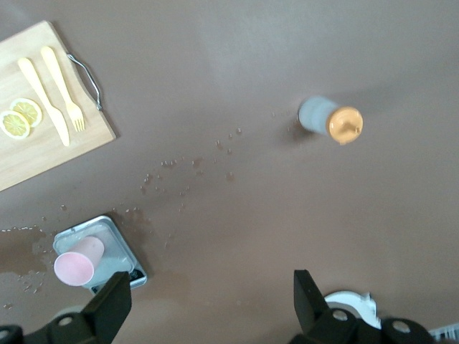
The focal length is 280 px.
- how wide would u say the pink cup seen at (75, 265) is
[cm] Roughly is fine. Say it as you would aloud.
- Seven centimetres.
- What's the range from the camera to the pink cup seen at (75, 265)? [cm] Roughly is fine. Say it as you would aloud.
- Fifty-four centimetres.
